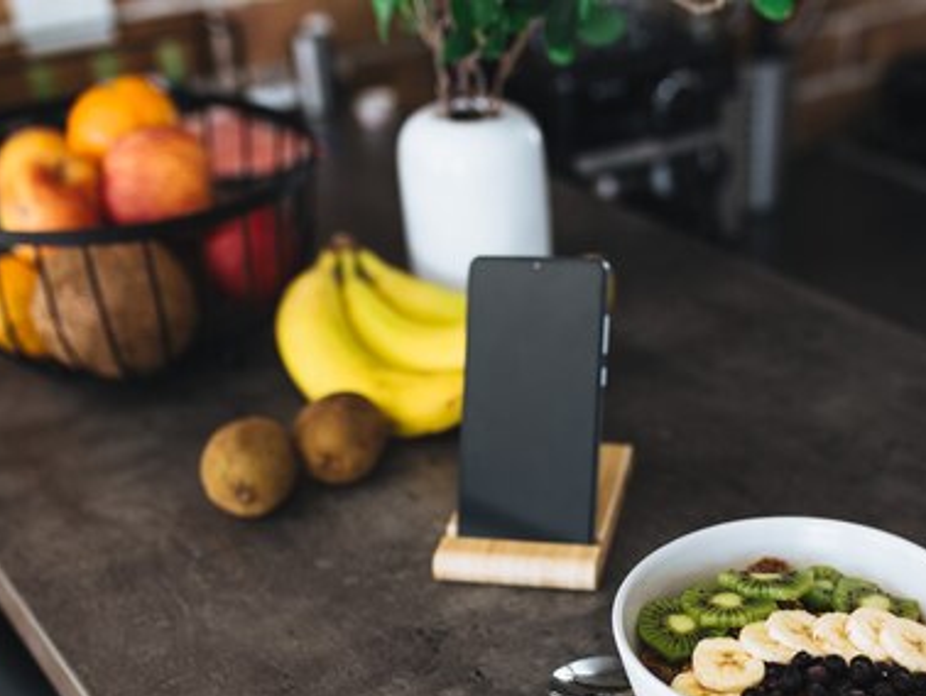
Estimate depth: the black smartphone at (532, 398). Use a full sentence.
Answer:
The black smartphone at (532, 398) lies at roughly 1.103 meters from the camera.
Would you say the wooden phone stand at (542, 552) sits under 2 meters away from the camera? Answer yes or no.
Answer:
Yes
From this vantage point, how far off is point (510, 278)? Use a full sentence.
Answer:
From the look of it, point (510, 278) is 1.089 meters from the camera.
